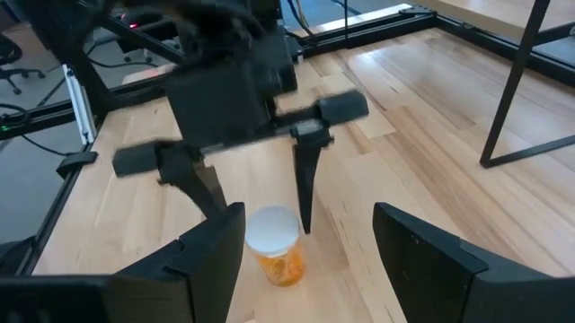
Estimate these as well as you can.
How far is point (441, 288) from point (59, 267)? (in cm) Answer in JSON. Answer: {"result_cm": 39.6}
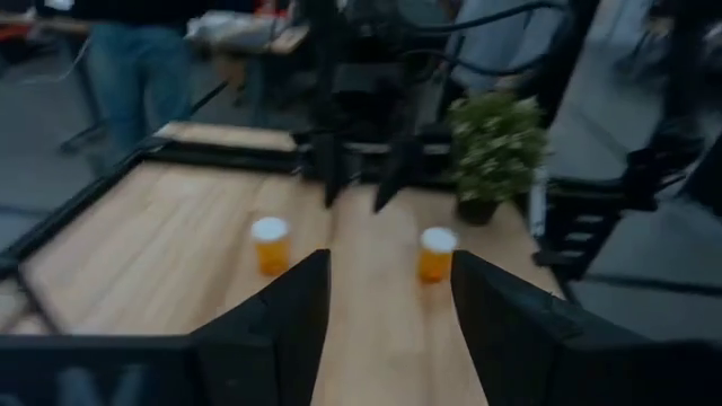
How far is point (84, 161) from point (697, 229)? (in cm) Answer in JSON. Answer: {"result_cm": 398.0}
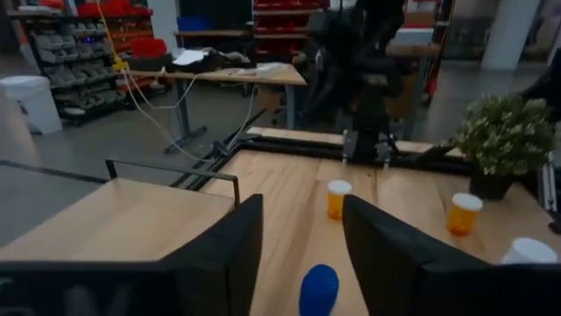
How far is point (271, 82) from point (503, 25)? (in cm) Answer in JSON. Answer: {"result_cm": 452.4}
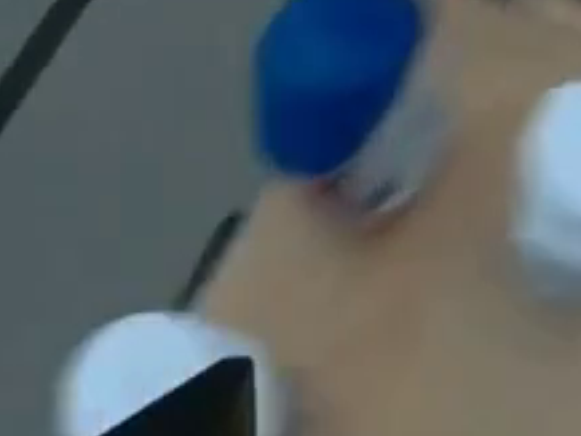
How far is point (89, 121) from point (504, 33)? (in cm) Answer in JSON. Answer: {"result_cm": 131.3}
